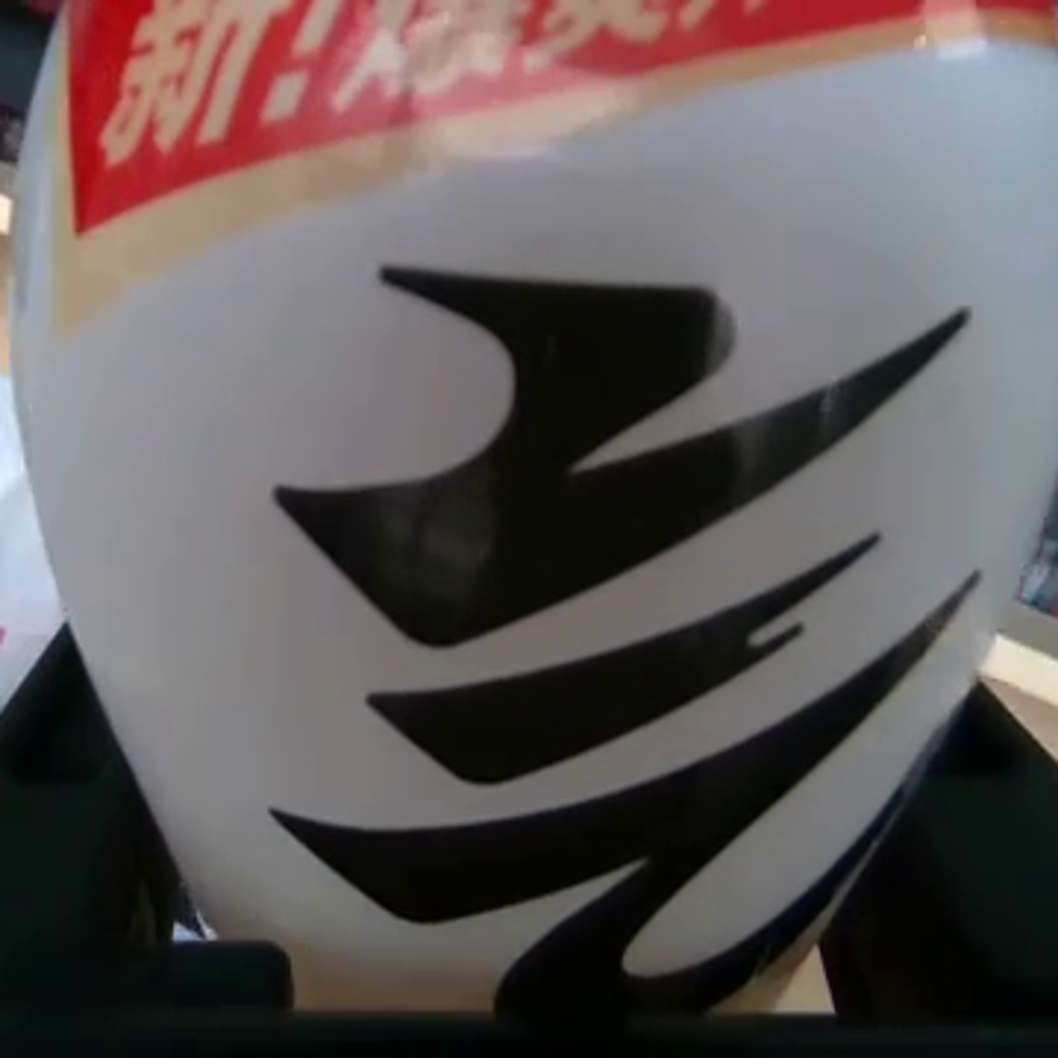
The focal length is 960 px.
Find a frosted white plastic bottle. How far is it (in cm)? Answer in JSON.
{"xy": [556, 298], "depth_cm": 5.0}
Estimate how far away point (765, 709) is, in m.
0.062
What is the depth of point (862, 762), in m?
0.067
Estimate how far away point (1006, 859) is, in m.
0.072
